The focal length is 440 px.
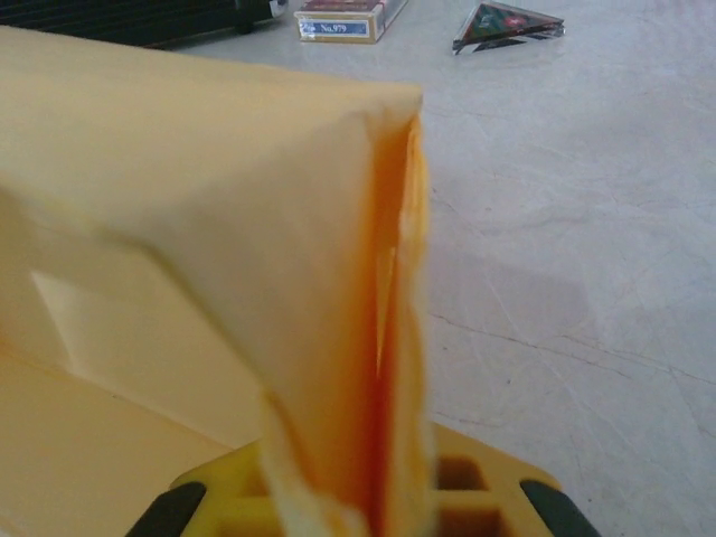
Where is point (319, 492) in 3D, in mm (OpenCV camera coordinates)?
(-5, 31, 61)

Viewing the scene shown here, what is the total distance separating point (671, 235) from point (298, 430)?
156 millimetres

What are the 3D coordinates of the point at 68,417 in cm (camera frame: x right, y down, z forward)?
(-8.9, 4.7, 13.7)

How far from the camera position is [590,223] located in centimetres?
16.8

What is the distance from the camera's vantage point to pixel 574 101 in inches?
8.82

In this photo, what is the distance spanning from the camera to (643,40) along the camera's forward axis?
25.6 centimetres

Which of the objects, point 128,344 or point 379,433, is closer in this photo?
point 379,433

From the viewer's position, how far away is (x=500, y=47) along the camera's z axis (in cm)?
27.2

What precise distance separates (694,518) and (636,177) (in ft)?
0.428

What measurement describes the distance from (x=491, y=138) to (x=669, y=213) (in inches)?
3.22

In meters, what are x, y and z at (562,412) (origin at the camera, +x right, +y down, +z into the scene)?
(0.059, 0.040, 0.123)

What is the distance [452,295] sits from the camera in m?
0.153

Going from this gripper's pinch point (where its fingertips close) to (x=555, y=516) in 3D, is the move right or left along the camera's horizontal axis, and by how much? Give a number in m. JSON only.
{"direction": "right", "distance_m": 0.024}

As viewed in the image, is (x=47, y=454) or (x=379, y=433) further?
(x=47, y=454)

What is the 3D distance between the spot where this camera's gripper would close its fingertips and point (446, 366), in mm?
52

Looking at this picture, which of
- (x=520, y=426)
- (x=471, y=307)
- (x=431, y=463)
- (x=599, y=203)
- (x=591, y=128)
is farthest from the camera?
(x=591, y=128)

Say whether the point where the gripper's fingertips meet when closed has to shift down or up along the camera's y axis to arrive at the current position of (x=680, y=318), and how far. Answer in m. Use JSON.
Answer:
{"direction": "up", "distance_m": 0.020}

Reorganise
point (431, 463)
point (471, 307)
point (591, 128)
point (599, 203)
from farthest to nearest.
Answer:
point (591, 128) > point (599, 203) > point (471, 307) > point (431, 463)

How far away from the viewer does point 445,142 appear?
213 mm

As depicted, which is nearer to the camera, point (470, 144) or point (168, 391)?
point (168, 391)

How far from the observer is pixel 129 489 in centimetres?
12.1

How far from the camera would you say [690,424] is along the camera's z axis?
116 mm

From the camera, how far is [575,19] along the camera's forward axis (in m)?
0.286

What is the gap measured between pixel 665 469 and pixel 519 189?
113mm

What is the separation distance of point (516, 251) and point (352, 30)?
213mm

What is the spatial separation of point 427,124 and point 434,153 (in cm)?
2.6

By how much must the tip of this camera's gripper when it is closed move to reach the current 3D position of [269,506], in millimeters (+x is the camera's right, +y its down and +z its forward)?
(-13, -4, -35)
